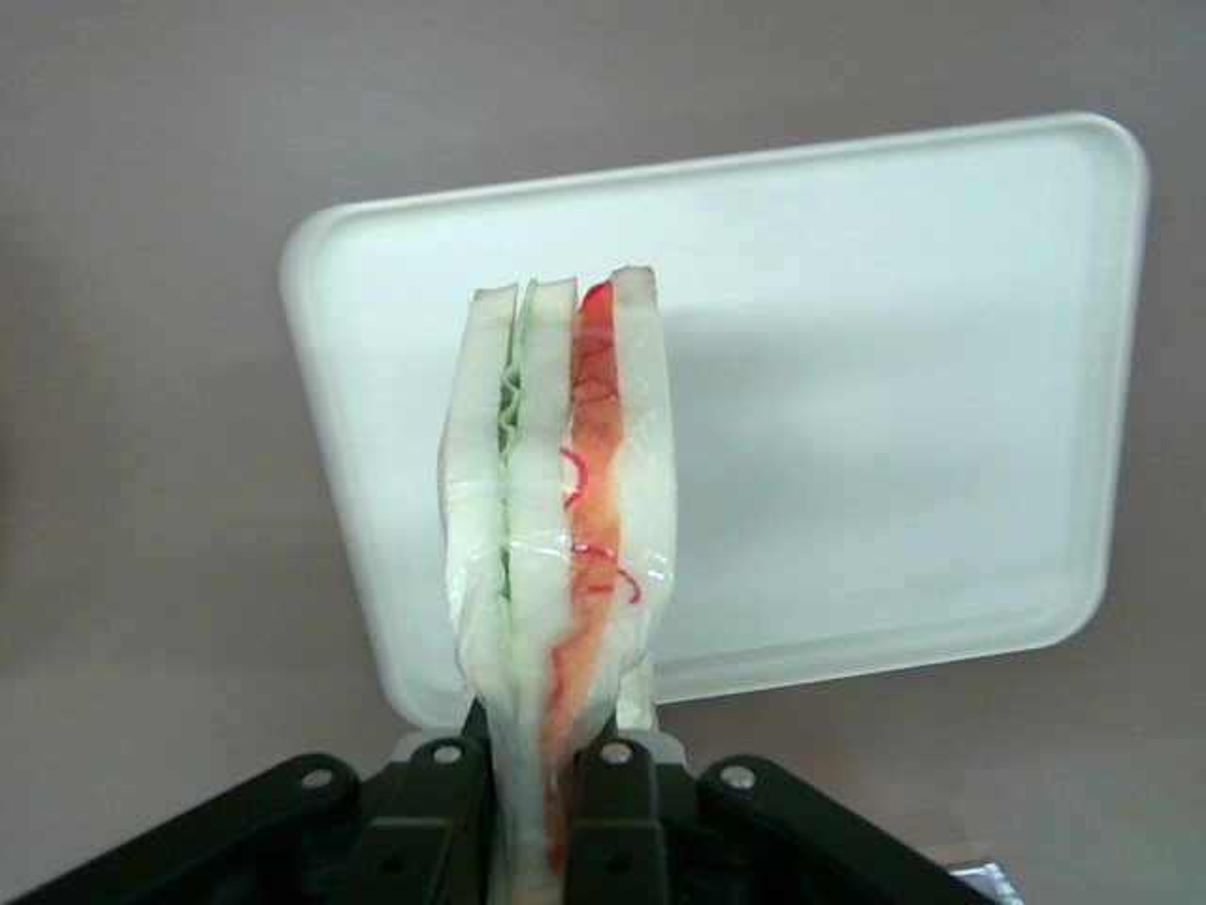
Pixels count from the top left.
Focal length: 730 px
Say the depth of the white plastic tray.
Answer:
It's about 348 millimetres away.
